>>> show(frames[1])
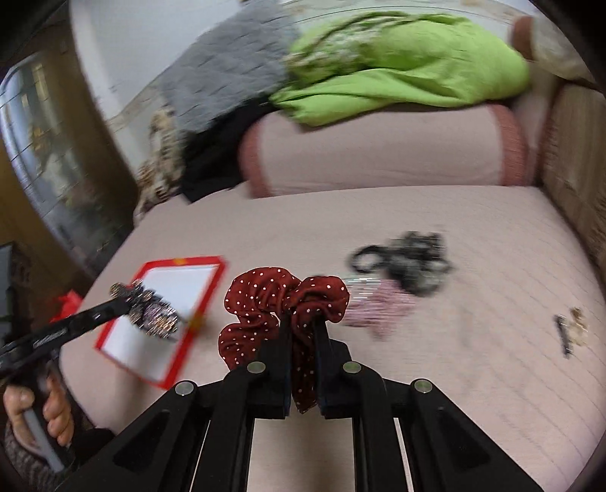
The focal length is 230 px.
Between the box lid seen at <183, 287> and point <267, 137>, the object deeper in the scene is point <267, 137>.
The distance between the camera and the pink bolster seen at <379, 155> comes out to 0.476 metres.
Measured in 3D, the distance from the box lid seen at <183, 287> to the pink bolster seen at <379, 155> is 0.506 metres.
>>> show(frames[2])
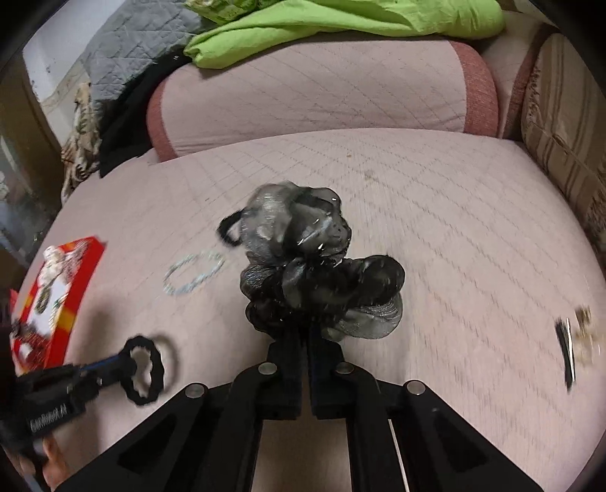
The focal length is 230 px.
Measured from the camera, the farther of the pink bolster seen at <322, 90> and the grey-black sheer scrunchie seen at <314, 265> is the pink bolster.
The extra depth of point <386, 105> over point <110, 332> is 0.128 metres.
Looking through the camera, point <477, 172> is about 0.227 metres away.
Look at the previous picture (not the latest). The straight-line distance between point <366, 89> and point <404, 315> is 0.468 metres.
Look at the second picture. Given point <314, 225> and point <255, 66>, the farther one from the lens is point <255, 66>.
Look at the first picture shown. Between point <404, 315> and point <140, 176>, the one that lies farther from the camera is point <140, 176>.
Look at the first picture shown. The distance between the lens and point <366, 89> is 0.398 metres.
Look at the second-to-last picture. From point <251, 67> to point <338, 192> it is 0.486 metres.
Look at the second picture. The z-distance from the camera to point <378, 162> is 0.263 metres.
